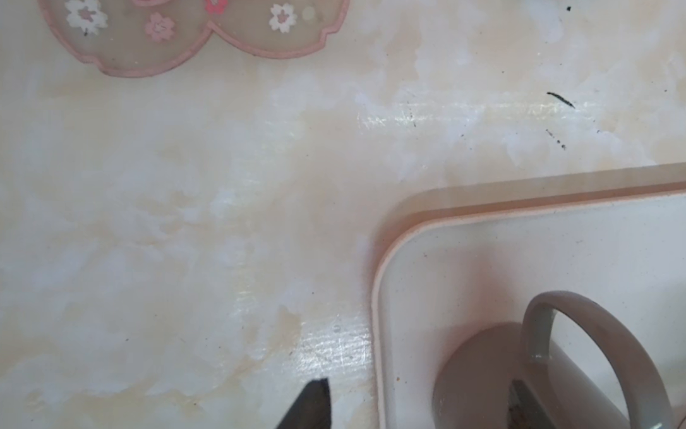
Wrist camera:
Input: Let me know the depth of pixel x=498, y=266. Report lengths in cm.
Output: 21.0 cm
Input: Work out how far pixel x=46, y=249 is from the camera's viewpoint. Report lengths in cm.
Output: 20.5 cm
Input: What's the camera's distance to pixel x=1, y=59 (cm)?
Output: 18.6 cm
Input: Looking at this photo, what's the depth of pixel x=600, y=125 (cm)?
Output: 19.5 cm
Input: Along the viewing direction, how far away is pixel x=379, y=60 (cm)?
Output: 18.7 cm
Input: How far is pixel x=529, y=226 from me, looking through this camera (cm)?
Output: 20.6 cm
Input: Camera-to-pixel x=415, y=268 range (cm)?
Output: 20.9 cm
